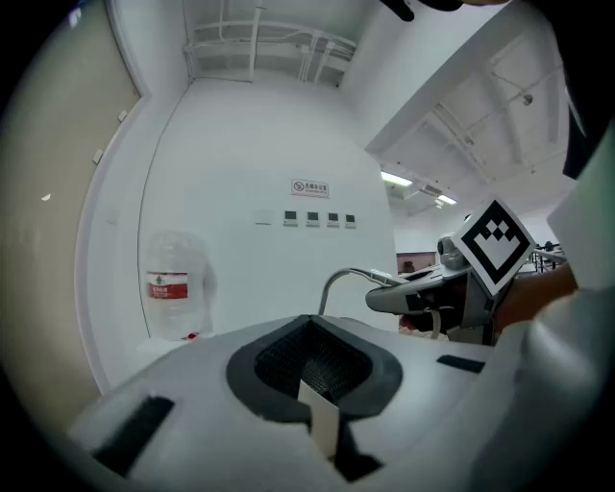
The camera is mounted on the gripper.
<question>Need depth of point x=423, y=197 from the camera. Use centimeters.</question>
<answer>318.9 cm or so.</answer>
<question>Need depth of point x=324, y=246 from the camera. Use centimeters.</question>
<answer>86.3 cm or so.</answer>
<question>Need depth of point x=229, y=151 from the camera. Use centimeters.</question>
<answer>81.2 cm or so.</answer>
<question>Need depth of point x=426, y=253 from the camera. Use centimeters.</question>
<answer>415.0 cm or so.</answer>
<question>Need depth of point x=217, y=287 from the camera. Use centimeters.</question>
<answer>68.3 cm or so.</answer>
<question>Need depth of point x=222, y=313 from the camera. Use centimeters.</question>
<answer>66.6 cm or so.</answer>
